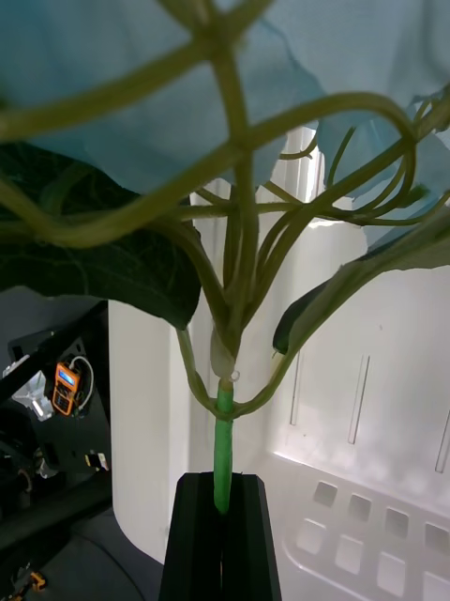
the spot at pixel <98, 429> z-depth ... 133.5 cm
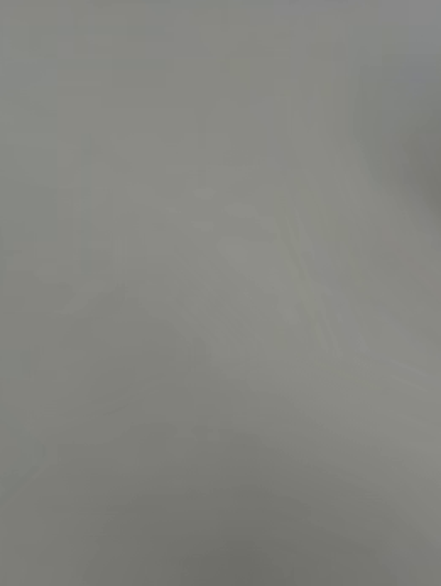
the spot at pixel <21, 83> z-depth ... 41.6 cm
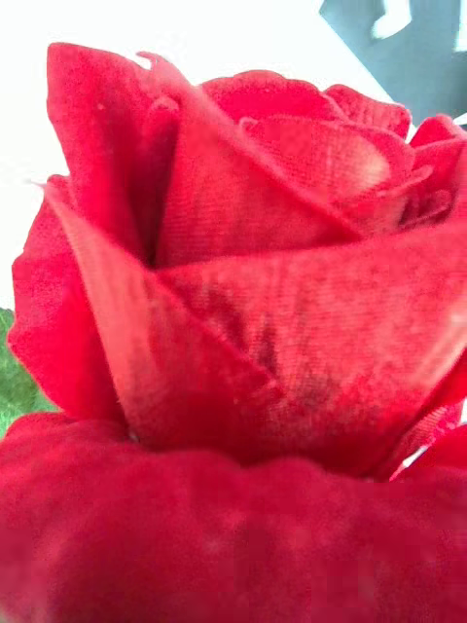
the spot at pixel <168, 5> z-depth ... 25.9 cm
